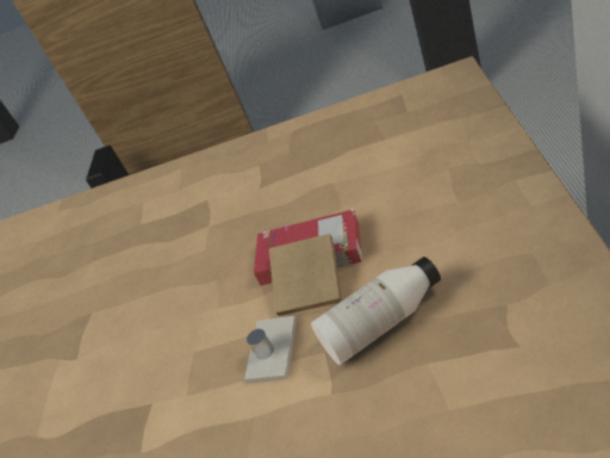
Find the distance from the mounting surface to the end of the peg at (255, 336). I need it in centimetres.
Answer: 2.5 centimeters
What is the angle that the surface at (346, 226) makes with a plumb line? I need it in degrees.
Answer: 90°
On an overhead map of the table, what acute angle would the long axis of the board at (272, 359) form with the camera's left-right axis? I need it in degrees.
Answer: 83°
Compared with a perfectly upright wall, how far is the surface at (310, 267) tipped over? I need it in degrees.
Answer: 68°
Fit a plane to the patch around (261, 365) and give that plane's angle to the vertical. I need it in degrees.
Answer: 89°
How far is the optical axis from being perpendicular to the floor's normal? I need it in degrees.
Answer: 38°
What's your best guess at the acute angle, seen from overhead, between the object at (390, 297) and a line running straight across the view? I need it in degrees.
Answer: 30°
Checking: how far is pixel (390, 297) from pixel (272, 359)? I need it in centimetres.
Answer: 13.9 centimeters
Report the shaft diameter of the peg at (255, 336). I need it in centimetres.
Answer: 2.1 centimeters
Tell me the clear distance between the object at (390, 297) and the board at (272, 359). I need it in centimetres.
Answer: 3.3 centimeters
